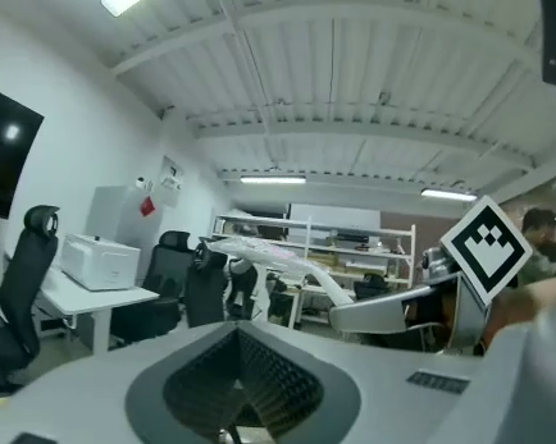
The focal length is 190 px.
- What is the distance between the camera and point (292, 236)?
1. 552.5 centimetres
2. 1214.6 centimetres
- 1
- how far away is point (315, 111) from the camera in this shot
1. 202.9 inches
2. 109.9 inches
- 2
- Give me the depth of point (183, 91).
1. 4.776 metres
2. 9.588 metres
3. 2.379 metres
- 3
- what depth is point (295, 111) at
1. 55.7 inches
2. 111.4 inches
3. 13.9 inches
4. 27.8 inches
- 2
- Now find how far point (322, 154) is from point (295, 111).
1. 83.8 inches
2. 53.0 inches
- 2
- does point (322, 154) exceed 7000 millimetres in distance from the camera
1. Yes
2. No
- 2
